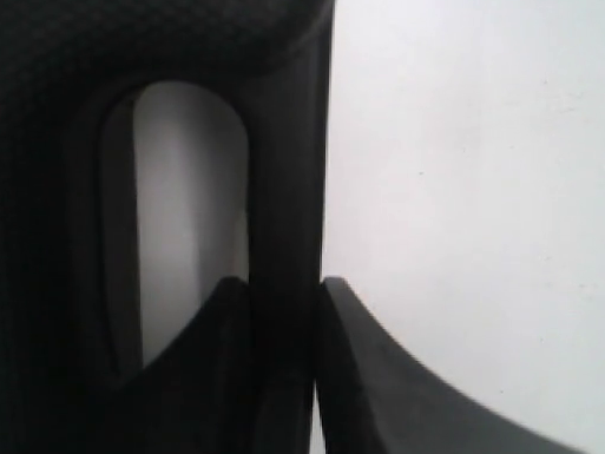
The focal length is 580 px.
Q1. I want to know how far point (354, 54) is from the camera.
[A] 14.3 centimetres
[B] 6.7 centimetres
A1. A

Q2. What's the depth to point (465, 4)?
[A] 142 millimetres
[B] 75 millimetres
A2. A

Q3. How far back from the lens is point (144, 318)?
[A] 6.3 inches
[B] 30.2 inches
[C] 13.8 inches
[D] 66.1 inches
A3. A

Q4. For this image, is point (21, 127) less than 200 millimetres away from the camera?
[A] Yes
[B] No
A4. A

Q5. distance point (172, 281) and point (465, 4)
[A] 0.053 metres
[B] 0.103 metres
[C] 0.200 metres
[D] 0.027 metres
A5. B

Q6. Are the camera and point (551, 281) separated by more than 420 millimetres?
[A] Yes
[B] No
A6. B

